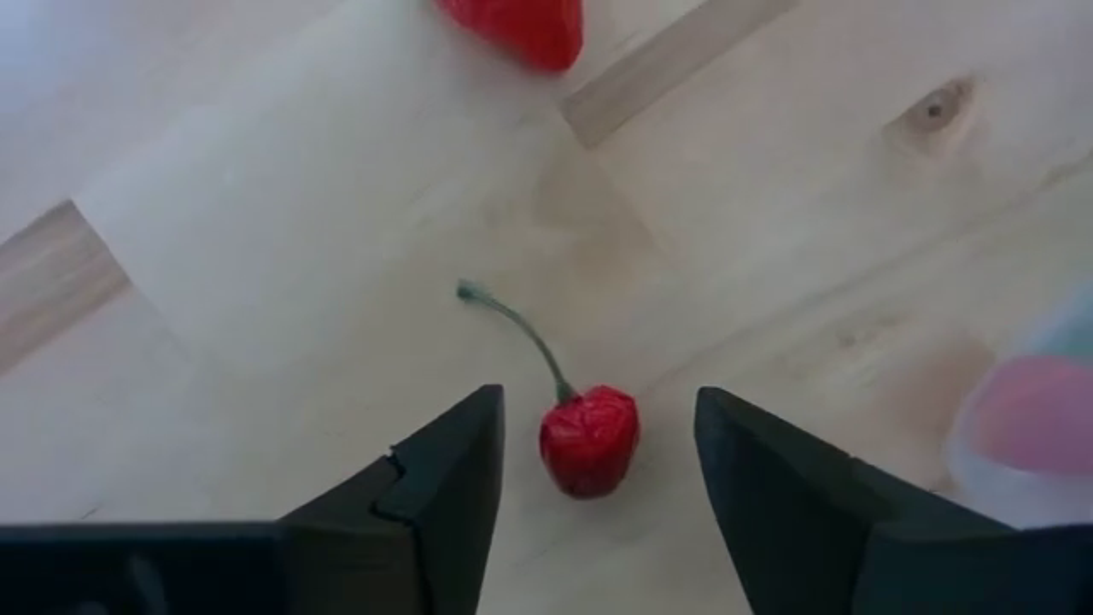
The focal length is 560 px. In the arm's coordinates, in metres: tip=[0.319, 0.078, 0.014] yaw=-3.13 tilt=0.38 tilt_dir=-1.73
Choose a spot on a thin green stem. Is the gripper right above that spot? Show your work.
Thin green stem: pixel (472, 291)
Going straight down, the gripper lands at: (602, 411)
Error right in the image ~ -0.027 m
Error up in the image ~ 0.024 m
Image right, in the arm's axes = (cos(yaw), sin(yaw)) = (cos(-3.13), sin(-3.13)) = (-1.000, -0.012)
Image up, in the arm's axes = (-sin(yaw), cos(yaw)) = (0.012, -1.000)
Move = error right * image right + error up * image up = -0.027 * (-1.000, -0.012) + 0.024 * (0.012, -1.000) = (0.027, -0.024) m
Target = tip + move = (0.319, 0.078) + (0.027, -0.024) = (0.346, 0.054) m
Length of the move = sqrt(0.027**2 + (-0.024)**2) = 0.036 m
Lined up (within 0.02 m)? 0.036 >= 0.02, so no
